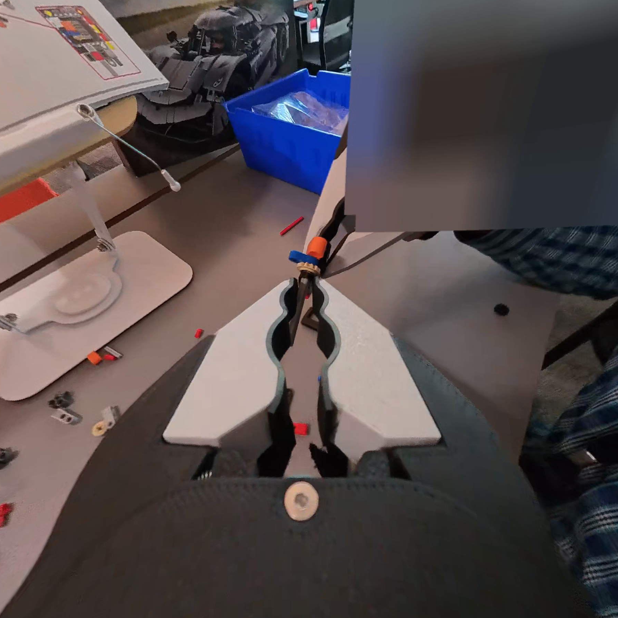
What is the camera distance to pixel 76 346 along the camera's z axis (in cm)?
29.7

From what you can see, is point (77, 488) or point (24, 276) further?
point (24, 276)

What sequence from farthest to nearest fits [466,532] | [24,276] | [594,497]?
[24,276] > [594,497] > [466,532]

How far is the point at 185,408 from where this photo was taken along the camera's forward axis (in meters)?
0.07

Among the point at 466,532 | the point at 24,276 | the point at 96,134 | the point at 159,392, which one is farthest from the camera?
the point at 24,276

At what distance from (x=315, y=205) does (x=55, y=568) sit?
1.469ft

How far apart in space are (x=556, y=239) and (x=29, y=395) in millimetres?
512

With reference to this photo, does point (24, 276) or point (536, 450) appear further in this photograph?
point (24, 276)

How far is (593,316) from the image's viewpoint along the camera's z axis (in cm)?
117.3

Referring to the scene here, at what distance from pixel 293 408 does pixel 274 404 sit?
193mm

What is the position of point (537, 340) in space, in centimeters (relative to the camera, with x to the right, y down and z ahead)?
(22.8, 3.2, 28.2)

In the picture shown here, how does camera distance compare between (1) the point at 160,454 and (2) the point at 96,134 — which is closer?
(1) the point at 160,454

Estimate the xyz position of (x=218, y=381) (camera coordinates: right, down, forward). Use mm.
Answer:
(-25, 20, 77)

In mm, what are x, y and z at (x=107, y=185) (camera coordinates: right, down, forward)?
(-378, -232, 511)

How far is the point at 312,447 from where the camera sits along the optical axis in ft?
0.76

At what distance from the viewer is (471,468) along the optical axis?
0.191 ft

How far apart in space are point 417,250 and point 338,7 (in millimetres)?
2349

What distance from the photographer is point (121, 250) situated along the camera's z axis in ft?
1.28

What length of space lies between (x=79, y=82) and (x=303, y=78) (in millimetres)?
422

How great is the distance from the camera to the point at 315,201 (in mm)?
446

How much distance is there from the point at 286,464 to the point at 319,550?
0.20 m

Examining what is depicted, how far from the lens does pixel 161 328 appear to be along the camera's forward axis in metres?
0.31

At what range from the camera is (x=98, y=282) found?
13.48 inches
